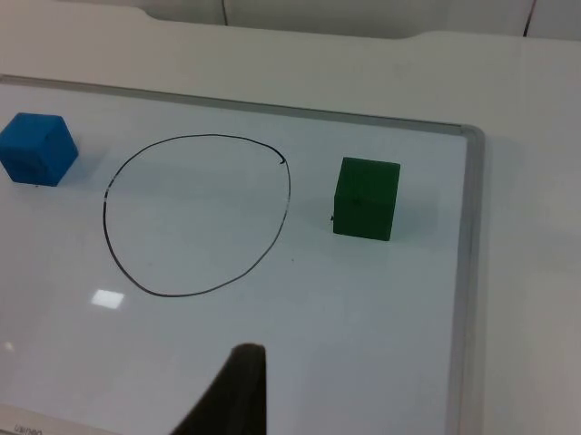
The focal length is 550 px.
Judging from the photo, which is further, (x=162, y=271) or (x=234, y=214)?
(x=234, y=214)

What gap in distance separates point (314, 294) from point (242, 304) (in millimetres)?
58

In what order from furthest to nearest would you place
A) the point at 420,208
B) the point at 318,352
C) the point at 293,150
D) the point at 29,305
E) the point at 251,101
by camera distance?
the point at 251,101, the point at 293,150, the point at 420,208, the point at 29,305, the point at 318,352

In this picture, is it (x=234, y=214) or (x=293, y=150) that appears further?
(x=293, y=150)

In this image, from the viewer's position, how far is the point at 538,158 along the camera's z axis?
53.6cm

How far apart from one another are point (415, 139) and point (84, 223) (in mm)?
331

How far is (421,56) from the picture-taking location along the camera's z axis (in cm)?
66.2

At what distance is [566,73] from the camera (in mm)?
622

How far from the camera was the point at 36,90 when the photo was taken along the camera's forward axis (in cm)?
65.9

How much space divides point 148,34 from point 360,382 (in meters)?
0.554

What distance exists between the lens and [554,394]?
1.255ft

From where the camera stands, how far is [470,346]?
1.340 feet

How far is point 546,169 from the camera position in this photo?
525 millimetres

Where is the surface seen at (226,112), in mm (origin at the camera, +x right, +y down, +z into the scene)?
(-69, -133, 609)

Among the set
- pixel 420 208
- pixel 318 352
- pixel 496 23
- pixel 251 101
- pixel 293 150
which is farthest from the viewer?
pixel 496 23

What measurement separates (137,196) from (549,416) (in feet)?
1.279

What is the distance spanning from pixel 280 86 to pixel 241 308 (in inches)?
12.03

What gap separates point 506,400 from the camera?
0.381 metres

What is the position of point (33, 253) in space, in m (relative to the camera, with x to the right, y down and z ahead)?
(-0.226, 0.018, 0.493)

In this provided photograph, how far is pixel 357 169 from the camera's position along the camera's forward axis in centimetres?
46.4

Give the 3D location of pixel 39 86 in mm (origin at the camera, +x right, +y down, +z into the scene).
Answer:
(-296, -175, 663)

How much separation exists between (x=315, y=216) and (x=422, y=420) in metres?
0.201

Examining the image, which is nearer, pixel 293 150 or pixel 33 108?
pixel 293 150
